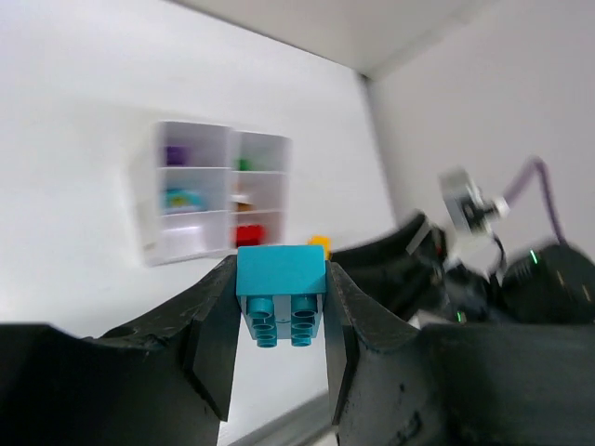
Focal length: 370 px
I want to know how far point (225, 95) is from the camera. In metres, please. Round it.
0.64 metres
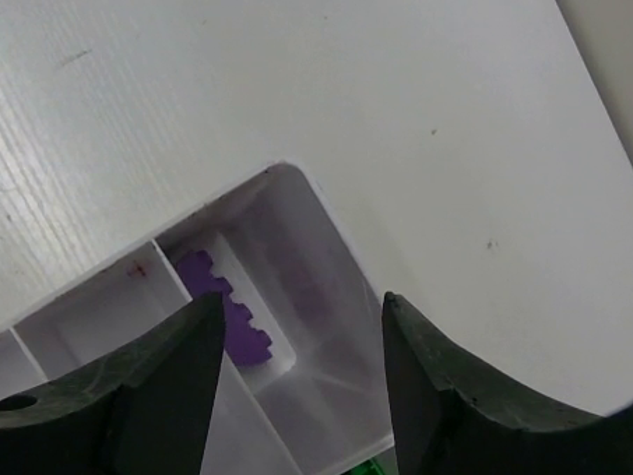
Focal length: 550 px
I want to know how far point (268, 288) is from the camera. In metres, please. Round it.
0.29 metres
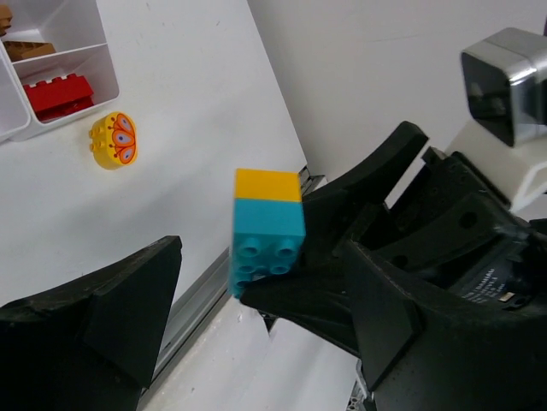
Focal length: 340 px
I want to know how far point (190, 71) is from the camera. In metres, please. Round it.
0.53 metres
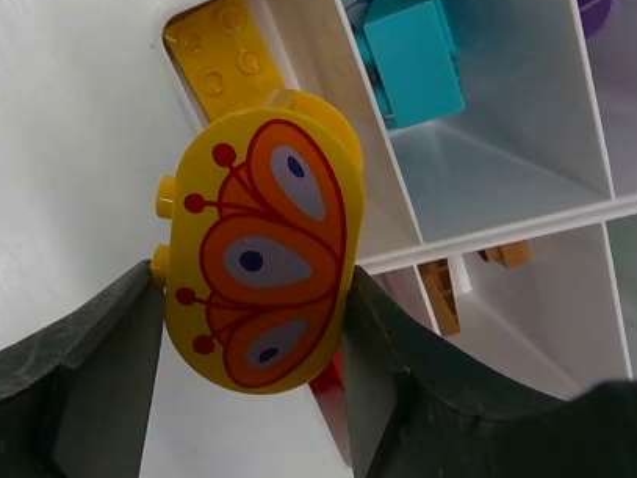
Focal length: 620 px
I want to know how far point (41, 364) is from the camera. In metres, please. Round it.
0.08 metres
